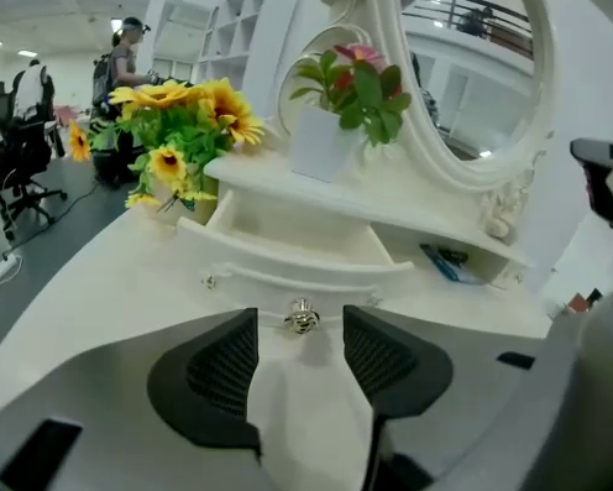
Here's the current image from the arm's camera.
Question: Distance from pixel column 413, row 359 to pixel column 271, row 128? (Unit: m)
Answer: 0.271m.

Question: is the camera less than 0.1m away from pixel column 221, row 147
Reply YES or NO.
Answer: NO.

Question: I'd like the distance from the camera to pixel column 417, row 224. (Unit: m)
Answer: 0.194m.

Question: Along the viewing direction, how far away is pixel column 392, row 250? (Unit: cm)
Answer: 31.2cm.

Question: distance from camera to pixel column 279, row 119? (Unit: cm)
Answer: 21.2cm.

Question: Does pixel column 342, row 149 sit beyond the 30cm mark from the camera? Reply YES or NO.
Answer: NO.

